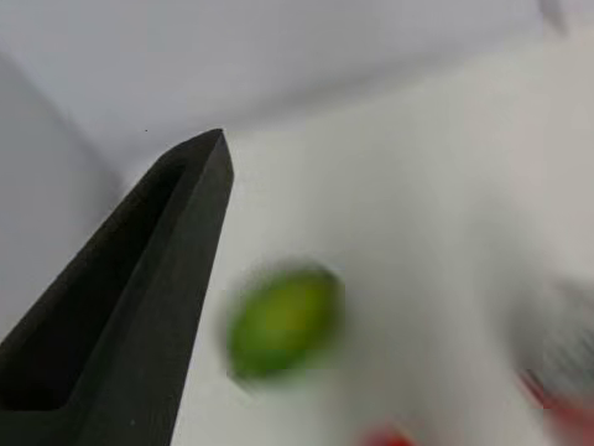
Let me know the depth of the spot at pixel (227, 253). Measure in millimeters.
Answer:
The spot at pixel (227, 253) sits 638 millimeters from the camera.
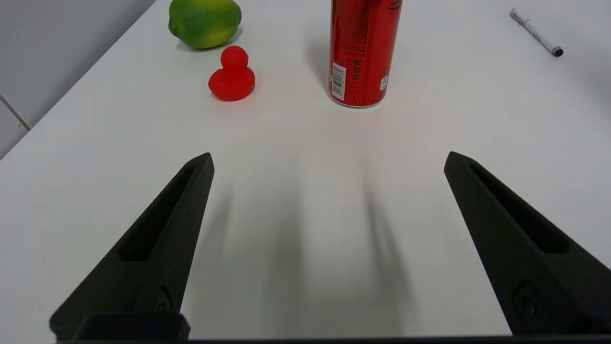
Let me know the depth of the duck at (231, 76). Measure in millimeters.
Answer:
The duck at (231, 76) sits 297 millimeters from the camera.
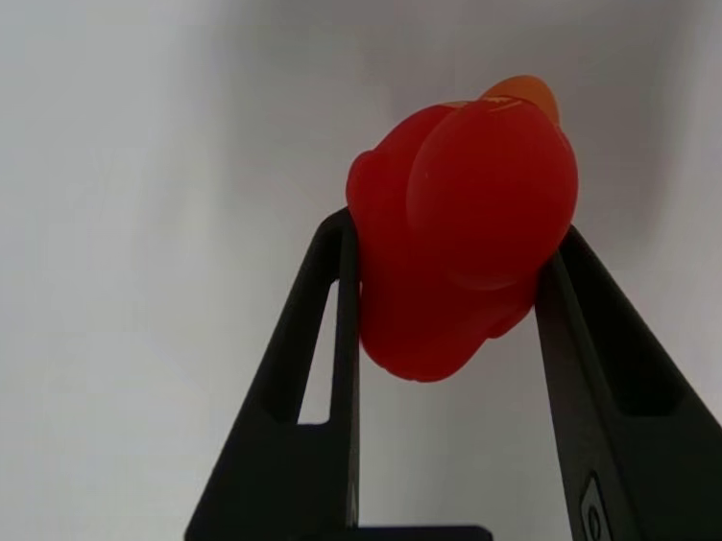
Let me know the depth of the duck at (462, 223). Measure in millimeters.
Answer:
The duck at (462, 223) sits 93 millimeters from the camera.
